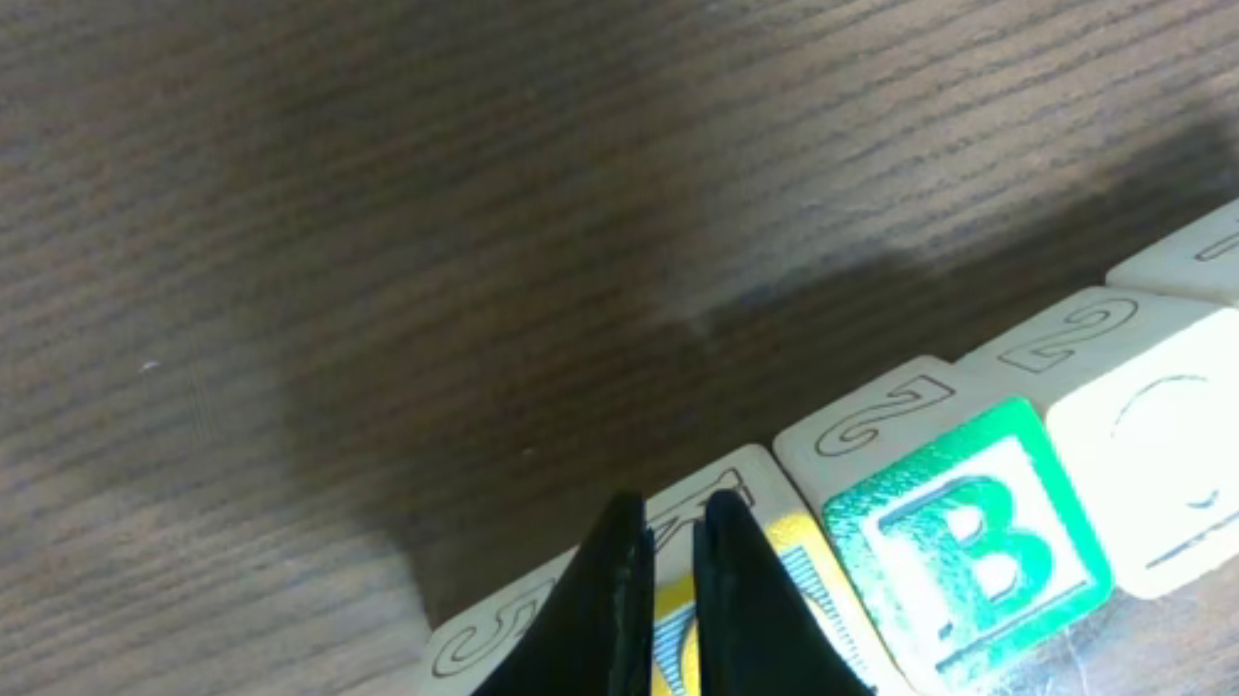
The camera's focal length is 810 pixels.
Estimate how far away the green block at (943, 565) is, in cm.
10.4
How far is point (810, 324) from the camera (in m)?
0.127
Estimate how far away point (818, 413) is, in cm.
12.6
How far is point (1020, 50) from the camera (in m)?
0.127
